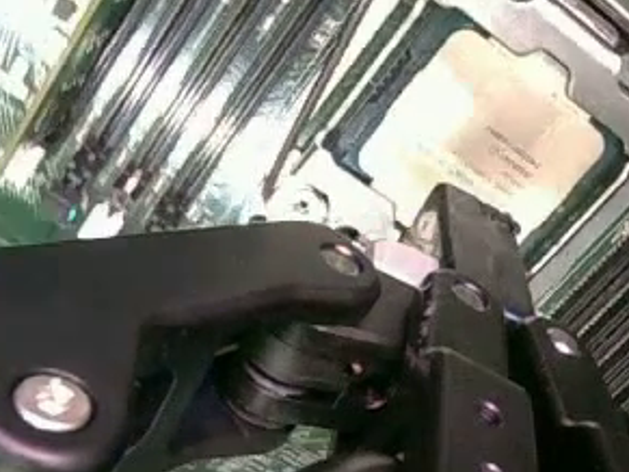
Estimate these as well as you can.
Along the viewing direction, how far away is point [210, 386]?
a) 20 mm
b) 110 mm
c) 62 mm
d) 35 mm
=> b)
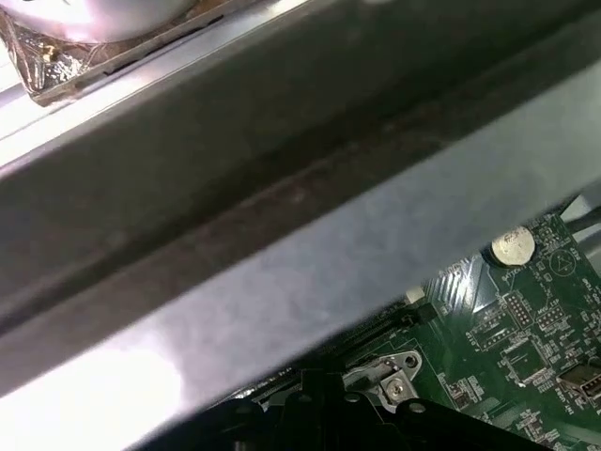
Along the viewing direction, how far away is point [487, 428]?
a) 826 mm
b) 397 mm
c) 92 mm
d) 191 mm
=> c)
